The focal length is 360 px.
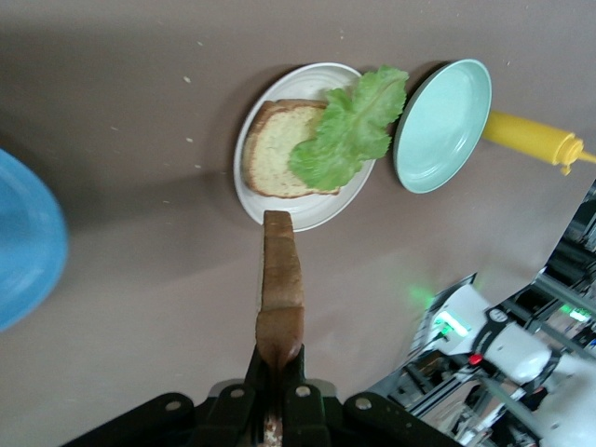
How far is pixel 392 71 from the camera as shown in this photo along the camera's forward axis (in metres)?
0.404

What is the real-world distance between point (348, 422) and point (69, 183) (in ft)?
0.996

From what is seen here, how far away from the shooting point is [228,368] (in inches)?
22.23

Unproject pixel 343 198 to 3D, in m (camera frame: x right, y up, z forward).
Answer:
(0.057, 0.039, 0.493)

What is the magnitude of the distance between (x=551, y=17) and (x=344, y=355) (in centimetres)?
72.9

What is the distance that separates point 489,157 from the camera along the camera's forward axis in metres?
0.717

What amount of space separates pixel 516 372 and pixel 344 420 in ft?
3.108

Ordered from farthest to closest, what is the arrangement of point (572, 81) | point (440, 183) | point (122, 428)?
point (572, 81) → point (440, 183) → point (122, 428)

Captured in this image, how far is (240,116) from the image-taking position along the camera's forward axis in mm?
366

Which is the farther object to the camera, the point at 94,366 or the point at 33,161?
the point at 94,366

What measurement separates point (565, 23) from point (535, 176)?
1.273 feet

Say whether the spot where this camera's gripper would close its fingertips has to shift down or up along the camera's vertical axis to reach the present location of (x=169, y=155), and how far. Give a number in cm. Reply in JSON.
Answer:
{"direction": "up", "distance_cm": 13.0}

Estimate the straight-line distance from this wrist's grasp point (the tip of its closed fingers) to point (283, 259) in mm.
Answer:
48

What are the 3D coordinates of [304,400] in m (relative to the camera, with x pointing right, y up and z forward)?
(0.001, -0.054, 0.111)

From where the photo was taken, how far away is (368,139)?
0.413m

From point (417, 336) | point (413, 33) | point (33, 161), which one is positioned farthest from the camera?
point (417, 336)

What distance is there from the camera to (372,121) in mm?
404

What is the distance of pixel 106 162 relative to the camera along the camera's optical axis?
12.32 inches

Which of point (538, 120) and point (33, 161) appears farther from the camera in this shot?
point (538, 120)

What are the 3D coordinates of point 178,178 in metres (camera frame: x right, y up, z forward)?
(-0.123, 0.049, 0.360)

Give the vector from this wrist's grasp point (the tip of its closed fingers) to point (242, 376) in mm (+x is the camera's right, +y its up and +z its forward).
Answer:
(-87, -186, 434)

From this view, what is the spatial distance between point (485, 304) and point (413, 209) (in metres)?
0.480

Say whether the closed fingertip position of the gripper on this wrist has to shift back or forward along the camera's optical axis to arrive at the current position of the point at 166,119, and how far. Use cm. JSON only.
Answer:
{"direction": "forward", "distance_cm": 16.0}

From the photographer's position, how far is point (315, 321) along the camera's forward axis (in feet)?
2.109

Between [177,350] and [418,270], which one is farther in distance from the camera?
[418,270]

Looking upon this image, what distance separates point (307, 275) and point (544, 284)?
141.1 centimetres

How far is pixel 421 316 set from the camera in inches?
36.86
